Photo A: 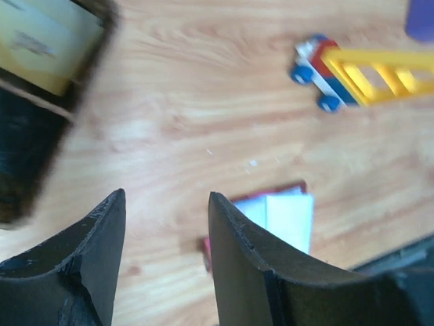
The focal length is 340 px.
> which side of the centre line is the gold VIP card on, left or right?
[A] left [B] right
A
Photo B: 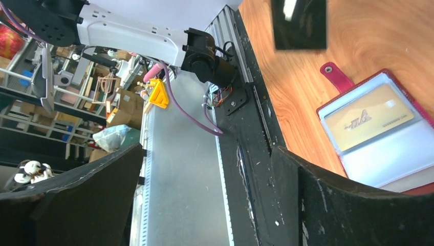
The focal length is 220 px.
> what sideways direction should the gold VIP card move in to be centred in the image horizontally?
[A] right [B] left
B
